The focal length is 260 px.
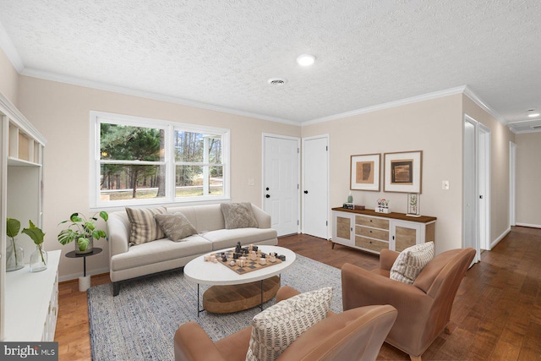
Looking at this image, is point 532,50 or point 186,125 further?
point 186,125

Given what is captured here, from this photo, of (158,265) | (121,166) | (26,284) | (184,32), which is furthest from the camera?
(121,166)

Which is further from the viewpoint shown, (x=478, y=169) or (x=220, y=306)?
(x=478, y=169)

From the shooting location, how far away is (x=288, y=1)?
176cm

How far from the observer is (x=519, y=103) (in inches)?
161

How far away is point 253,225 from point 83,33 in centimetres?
310

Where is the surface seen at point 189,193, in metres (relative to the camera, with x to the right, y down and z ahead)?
(-1.35, 0.21, 4.29)

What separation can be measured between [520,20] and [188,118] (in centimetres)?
392

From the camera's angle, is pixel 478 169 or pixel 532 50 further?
pixel 478 169

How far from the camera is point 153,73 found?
9.86 feet

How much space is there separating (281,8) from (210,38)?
0.73m

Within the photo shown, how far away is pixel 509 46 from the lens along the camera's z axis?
234cm

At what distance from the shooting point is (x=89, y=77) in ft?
10.3

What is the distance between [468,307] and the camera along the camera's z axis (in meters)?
2.57

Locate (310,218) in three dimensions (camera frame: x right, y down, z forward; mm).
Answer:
(863, 818, 5523)

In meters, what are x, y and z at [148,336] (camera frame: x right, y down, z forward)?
(-0.99, 1.27, 2.09)

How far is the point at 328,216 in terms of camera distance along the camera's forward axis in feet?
17.0

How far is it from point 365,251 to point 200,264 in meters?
2.85

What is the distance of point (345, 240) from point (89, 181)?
154 inches

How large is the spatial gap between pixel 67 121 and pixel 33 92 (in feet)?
1.37

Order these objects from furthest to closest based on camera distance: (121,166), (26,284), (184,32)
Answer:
(121,166)
(184,32)
(26,284)

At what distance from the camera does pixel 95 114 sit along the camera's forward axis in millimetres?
3377

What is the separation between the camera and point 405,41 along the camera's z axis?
227 cm
